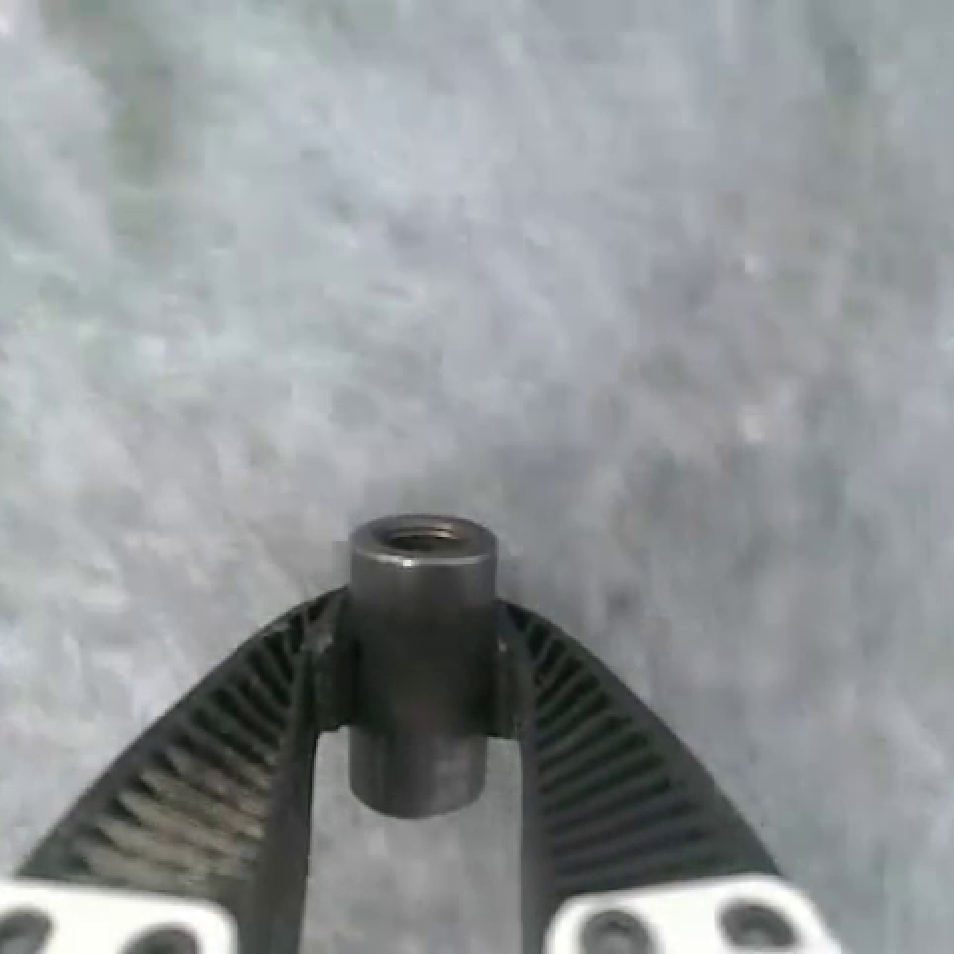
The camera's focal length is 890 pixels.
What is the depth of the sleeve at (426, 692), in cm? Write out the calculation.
Actual size ≈ 3.9 cm
Opposite edges: (424, 515), (428, 815)
Size in the image = √((428 − 424)² + (815 − 515)²) = 300 px
Distance = focal length × actual size / size in the image = 890 × 3.9 / 300 = 11.6 cm
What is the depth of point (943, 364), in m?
0.134
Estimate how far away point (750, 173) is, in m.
0.128
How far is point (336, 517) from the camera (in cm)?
12.6
